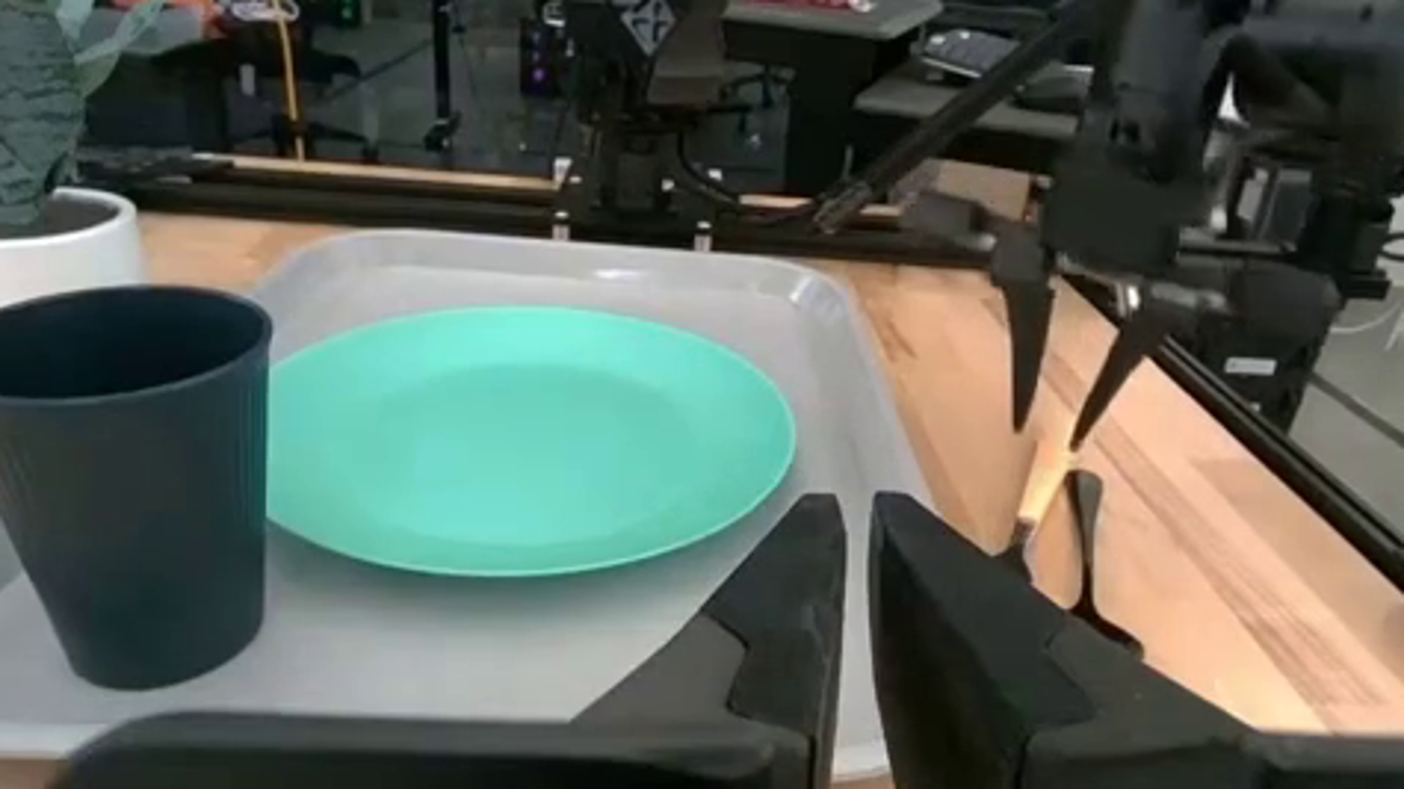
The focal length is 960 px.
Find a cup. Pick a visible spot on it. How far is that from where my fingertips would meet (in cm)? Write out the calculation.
Where the fingertips would meet: pixel (850, 535), depth ≈ 11.0 cm
Cup: pixel (152, 412), depth ≈ 24.9 cm
Forward = object depth − fingertip depth = 24.9 − 11.0 = 13.9 cm
Right of the fingertips ≈ -17.0 cm
Down from the fingertips ≈ -0.8 cm
Total distance = √(forward² + right² + down²) = √(13.9² + (-17.0)² + (-0.8)²) = 22.0 cm
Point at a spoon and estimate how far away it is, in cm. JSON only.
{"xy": [1086, 486], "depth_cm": 47.1}
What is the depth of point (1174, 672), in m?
0.358
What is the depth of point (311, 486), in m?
0.389
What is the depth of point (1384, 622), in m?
0.403
